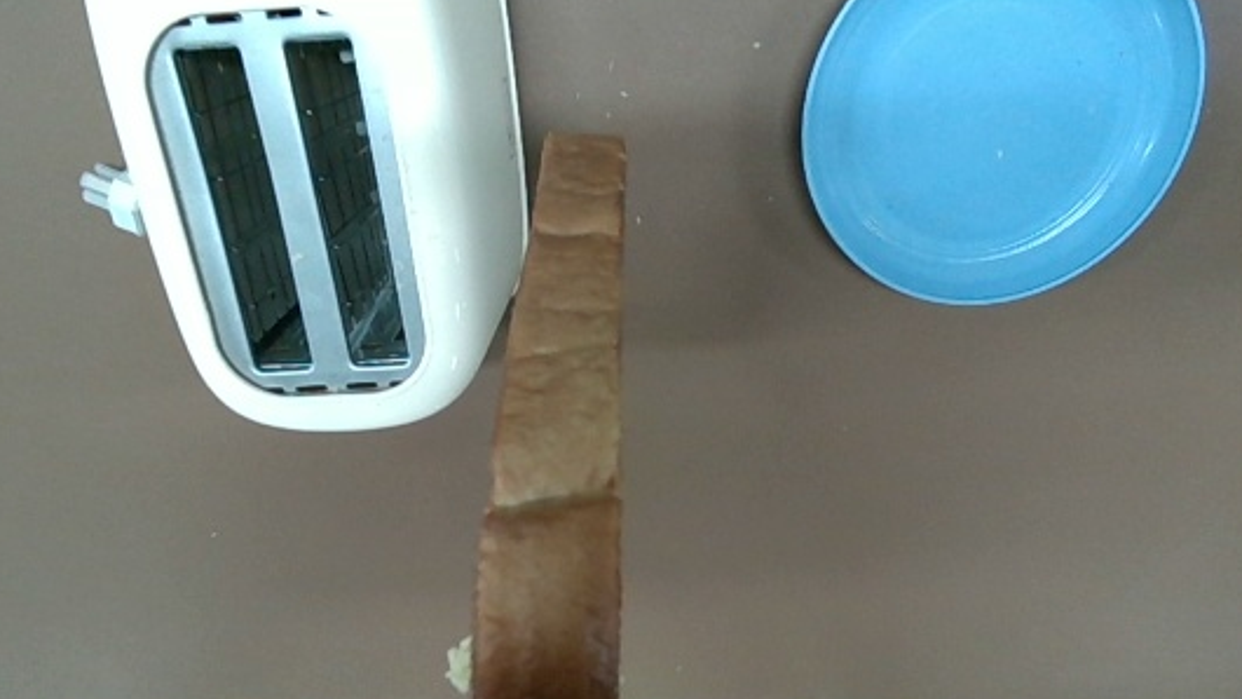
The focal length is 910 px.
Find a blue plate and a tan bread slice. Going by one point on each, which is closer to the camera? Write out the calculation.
Blue plate: at (1004, 104), depth ≈ 47.2 cm
Tan bread slice: at (549, 540), depth ≈ 12.1 cm
Compare the depths: 12.1 < 47.2
Closer to the camera: tan bread slice
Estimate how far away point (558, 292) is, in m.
0.156
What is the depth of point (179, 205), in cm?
35.0
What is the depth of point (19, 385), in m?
0.576
